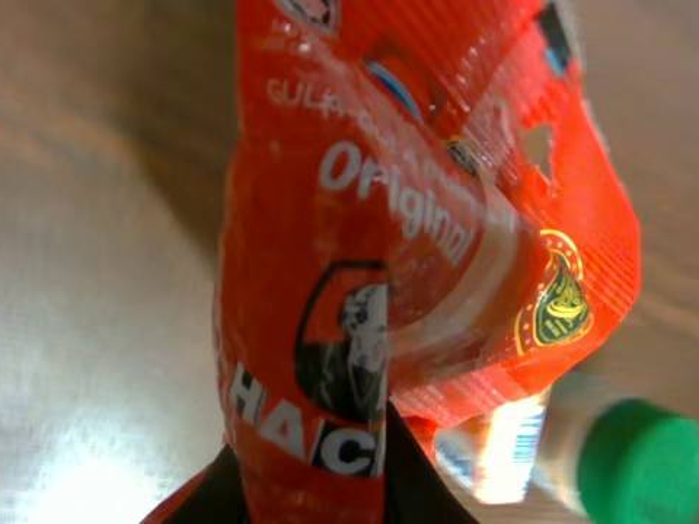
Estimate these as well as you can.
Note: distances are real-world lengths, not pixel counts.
[INFO] range point column 10, row 398 to point column 672, row 69: 446 millimeters
[INFO] range point column 158, row 401 to point column 96, row 149: 114 millimeters
[INFO] range point column 653, row 252 to point column 169, row 287: 343 millimeters
[INFO] shallower of point column 653, row 252 and point column 108, row 264: point column 108, row 264
[INFO] point column 96, row 149 depth: 187 millimeters
[INFO] measured depth of point column 158, row 401: 210 millimeters
[INFO] point column 169, row 287 vs point column 672, row 69 closest: point column 169, row 287
